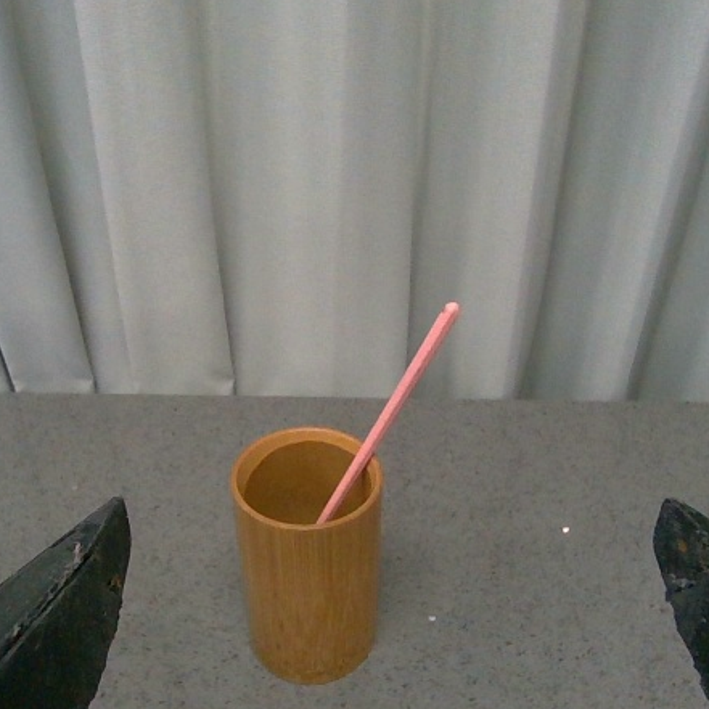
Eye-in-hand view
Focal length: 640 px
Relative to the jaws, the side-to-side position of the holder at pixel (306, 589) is 0.019 m left.
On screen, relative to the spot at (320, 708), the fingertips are higher.
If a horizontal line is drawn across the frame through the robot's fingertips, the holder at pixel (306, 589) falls below it.
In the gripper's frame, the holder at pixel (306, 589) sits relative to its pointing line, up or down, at 0.196 m down.
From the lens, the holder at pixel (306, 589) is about 0.334 m away.
